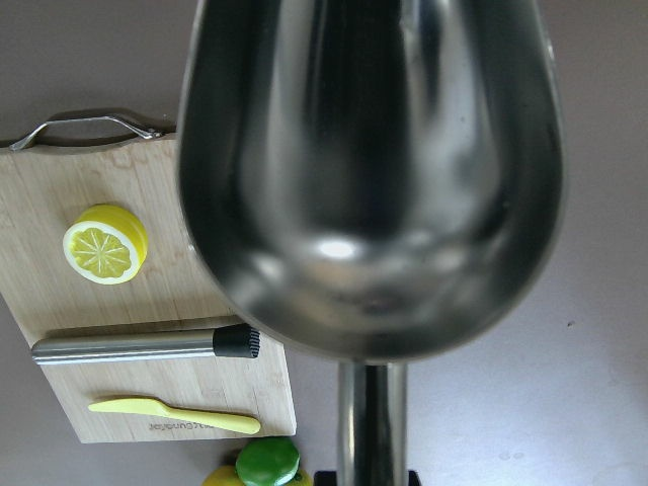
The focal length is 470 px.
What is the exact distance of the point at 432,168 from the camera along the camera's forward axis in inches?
4.58

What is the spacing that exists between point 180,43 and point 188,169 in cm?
25.0

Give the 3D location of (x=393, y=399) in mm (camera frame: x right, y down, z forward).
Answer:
(14, 33, 99)

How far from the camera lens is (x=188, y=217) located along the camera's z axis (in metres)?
0.113

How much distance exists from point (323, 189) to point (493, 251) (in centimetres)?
4.4

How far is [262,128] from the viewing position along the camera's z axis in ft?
0.389

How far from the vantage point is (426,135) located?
0.118m

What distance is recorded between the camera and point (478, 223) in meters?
0.113

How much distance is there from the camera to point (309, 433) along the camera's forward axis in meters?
0.518

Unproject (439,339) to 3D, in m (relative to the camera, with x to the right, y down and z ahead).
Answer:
(0.027, 0.023, 0.111)

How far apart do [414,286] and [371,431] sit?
0.113ft

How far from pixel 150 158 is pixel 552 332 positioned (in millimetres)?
385

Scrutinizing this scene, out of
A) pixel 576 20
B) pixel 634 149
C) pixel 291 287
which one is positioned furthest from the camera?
pixel 634 149

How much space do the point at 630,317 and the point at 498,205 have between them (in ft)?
1.325

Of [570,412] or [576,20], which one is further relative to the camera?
[570,412]

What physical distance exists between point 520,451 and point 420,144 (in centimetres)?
52.2

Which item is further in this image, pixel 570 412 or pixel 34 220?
pixel 570 412

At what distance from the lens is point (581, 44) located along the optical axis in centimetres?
31.5

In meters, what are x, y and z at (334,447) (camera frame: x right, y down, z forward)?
(0.011, 0.240, 0.546)

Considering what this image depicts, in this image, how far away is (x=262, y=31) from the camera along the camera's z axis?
4.57 inches

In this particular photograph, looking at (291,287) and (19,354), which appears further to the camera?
(19,354)

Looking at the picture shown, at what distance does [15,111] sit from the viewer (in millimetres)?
348

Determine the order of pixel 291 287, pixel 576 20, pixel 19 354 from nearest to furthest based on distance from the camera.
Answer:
pixel 291 287 < pixel 576 20 < pixel 19 354
